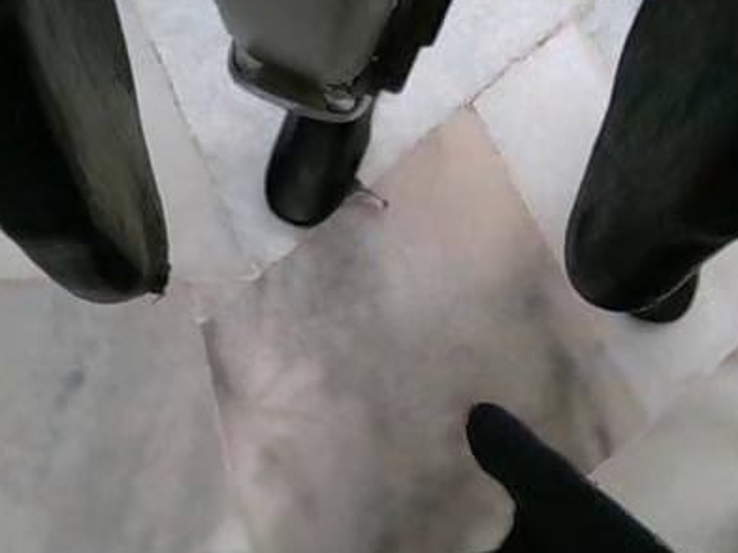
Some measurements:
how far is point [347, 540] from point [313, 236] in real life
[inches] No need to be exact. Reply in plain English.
10 in or so.

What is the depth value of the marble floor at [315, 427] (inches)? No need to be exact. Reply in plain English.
Estimated at 25 in.

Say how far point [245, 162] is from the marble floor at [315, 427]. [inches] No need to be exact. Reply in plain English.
roughly 9 in

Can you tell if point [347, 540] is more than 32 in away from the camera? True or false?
False

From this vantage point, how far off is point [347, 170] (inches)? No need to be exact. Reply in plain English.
It's roughly 24 in from the lens.

